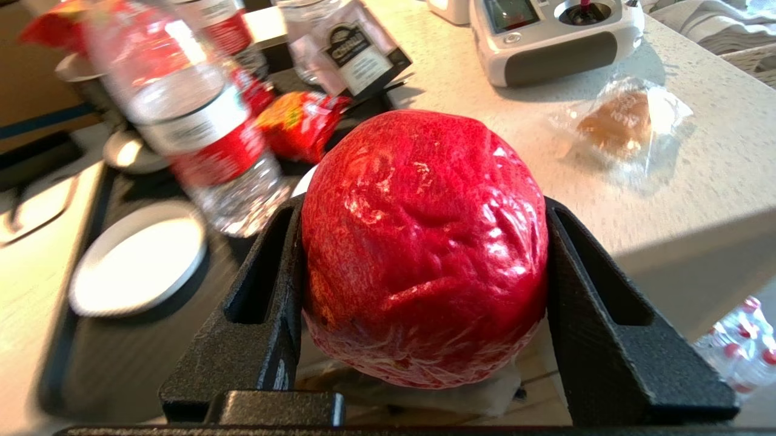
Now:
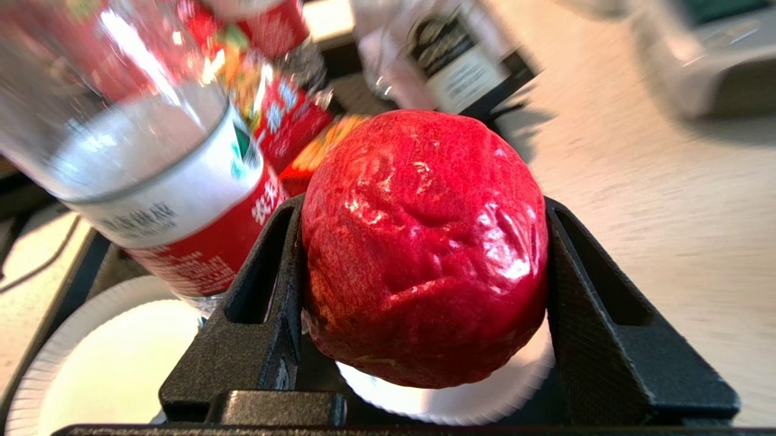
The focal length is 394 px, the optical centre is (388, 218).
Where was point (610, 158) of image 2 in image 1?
[457, 113]
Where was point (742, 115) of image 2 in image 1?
[528, 84]
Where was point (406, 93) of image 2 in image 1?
[327, 79]
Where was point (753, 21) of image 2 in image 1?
[525, 29]
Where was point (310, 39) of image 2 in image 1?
[254, 43]
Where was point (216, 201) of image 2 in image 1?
[222, 130]
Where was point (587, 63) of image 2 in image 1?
[448, 56]
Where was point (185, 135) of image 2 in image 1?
[201, 93]
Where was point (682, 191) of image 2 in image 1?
[493, 127]
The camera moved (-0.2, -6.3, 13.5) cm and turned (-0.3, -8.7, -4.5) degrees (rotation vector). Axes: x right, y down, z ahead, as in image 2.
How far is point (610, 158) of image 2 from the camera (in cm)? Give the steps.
Same point in image 1: (457, 113)
Lens distortion: small
With the camera's turn undone = (457, 113) rotated by (0.3, 8.7, 4.5) degrees = (530, 115)
Parallax in x = 530 - 610 = -80 px
Pixels from centre = 530 - 388 = 142 px
Depth = (focal length * move right - pixels from centre * move ahead) / parallax = (394 * (-0.2) - 142 * 13.5) / (-80) = (-78.8 - 1917) / (-80) = -1995.8 / (-80) = 24.9 cm
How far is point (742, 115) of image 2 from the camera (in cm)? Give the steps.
Same point in image 1: (528, 84)
Lens distortion: small
With the camera's turn undone = (528, 84) rotated by (0.3, 8.7, 4.5) degrees = (611, 87)
Parallax in x = 611 - 742 = -131 px
Pixels from centre = 611 - 388 = 223 px
Depth = (focal length * move right - pixels from centre * move ahead) / parallax = (394 * (-0.2) - 223 * 13.5) / (-131) = (-78.8 - 3010.5) / (-131) = -3089.3 / (-131) = 23.6 cm
